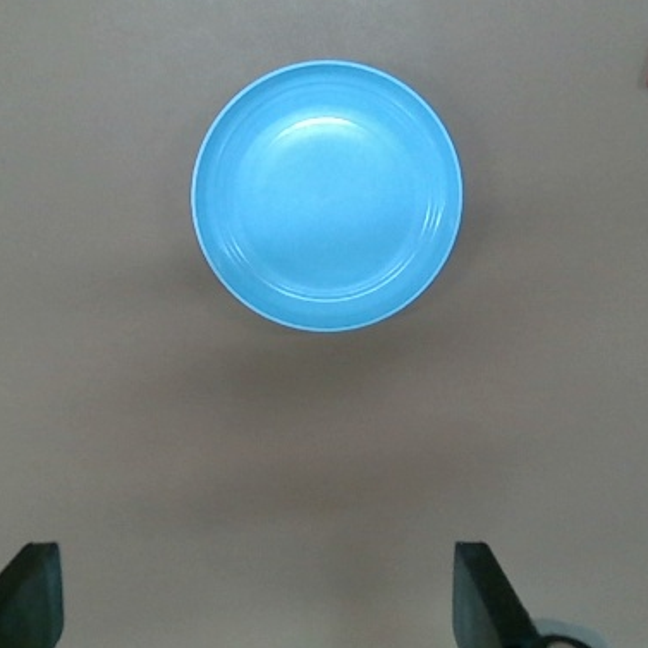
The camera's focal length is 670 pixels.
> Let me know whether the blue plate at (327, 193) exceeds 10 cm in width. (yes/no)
Yes
